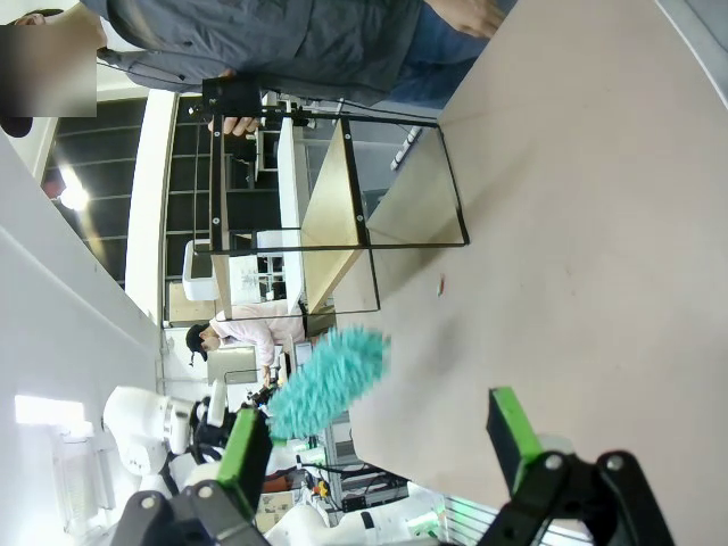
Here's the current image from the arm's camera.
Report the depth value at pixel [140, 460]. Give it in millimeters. 633 millimeters
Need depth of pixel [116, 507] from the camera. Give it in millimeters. 2761 millimeters
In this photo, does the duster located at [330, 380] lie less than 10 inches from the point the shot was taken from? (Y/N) N
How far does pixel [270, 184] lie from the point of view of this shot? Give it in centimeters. 628.2 centimeters
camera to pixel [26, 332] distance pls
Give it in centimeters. 189.7 centimeters
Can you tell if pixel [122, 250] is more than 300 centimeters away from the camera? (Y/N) Y
